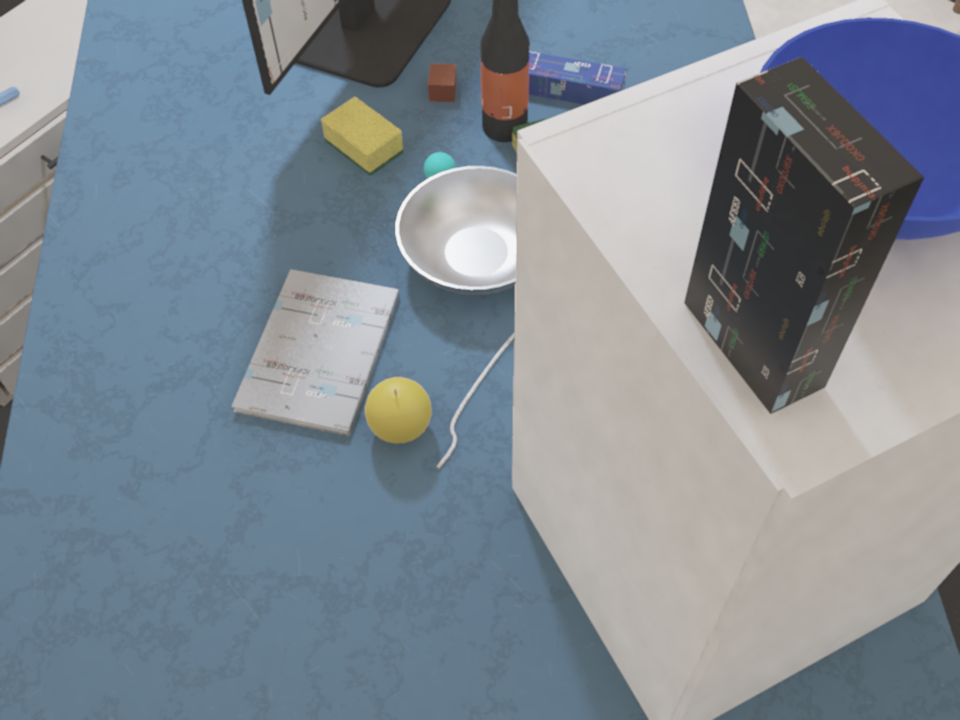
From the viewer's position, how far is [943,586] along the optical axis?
1.975m

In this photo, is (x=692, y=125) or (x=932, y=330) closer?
(x=932, y=330)

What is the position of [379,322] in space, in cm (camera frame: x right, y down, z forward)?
(-11.5, -4.3, 123.7)

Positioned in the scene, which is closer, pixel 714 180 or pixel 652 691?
pixel 714 180

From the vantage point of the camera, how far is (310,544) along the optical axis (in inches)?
43.32

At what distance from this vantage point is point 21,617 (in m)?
1.063

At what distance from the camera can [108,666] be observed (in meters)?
1.034

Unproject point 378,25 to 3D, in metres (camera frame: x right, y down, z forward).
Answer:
(-0.143, -0.472, 1.523)

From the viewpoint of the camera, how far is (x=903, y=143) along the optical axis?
2.286 ft

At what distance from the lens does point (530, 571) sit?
1.080 metres

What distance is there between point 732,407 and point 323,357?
27.30 inches

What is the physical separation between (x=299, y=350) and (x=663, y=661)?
1.809 feet

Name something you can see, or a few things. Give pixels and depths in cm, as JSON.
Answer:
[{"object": "bowl", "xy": [462, 230], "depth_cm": 132.1}, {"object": "box", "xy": [794, 230], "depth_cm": 49.7}]

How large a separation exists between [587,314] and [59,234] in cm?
86.0

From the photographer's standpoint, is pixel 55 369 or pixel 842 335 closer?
pixel 842 335

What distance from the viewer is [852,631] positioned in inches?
38.99

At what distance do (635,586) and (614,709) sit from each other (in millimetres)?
196

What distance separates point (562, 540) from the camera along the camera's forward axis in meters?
1.027
